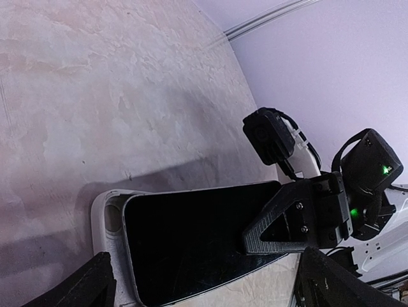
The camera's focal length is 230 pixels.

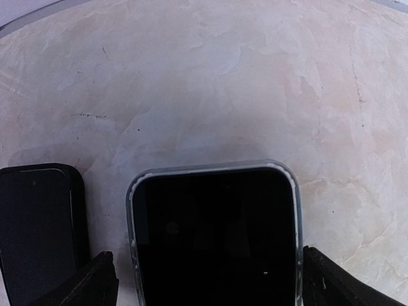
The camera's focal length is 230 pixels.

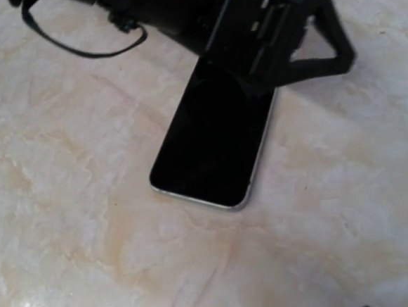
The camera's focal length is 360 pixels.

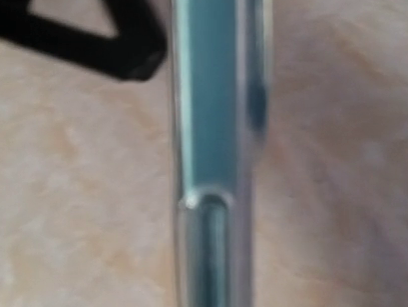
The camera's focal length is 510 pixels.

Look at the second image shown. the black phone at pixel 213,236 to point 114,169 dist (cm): 5.9
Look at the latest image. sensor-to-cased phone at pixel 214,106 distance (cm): 6.1
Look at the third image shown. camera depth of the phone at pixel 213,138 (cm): 26.1
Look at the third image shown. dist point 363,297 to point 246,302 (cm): 7.1
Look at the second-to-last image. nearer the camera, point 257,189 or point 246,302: point 246,302
